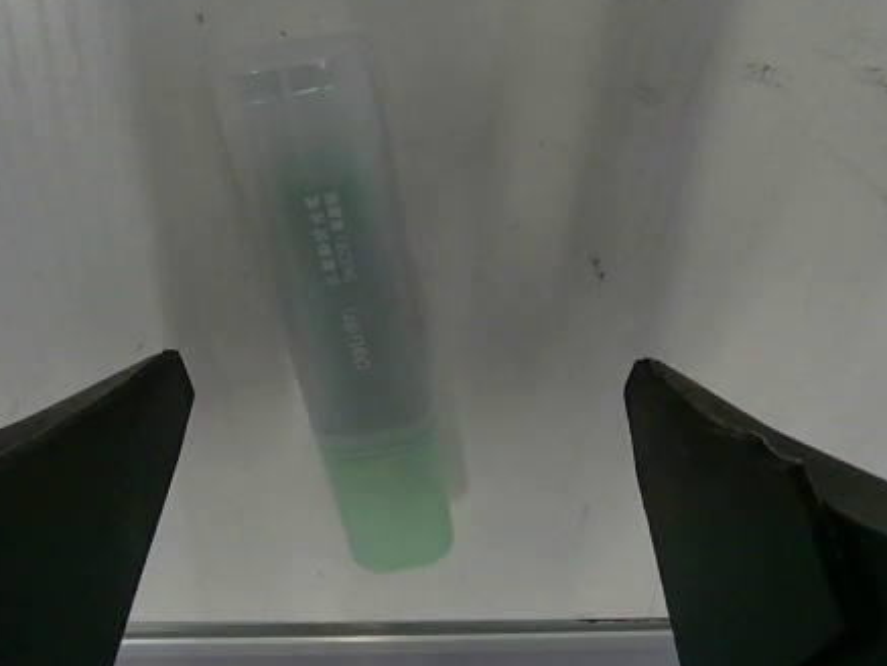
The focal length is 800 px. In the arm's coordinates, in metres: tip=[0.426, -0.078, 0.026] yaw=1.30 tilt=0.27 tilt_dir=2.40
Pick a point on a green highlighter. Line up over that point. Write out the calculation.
Green highlighter: at (342, 388)
Spot straight below the gripper: (404, 359)
Offset right in the image: about -0.013 m
Offset up in the image: about -0.003 m
Image right, in the arm's axes = (cos(yaw), sin(yaw)) = (cos(1.30), sin(1.30)) = (0.267, 0.964)
Image up, in the arm's axes = (-sin(yaw), cos(yaw)) = (-0.964, 0.267)
Move = offset right * image right + offset up * image up = -0.013 * (0.267, 0.964) + (-0.003) * (-0.964, 0.267) = (-0.001, -0.013) m
Target = tip + move = (0.426, -0.078) + (-0.001, -0.013) = (0.425, -0.091) m
Distance to move = sqrt((-0.001)^2 + (-0.013)^2) = 0.013 m
Lined up before the move (within 0.02 m)? 0.013 < 0.02, so yes
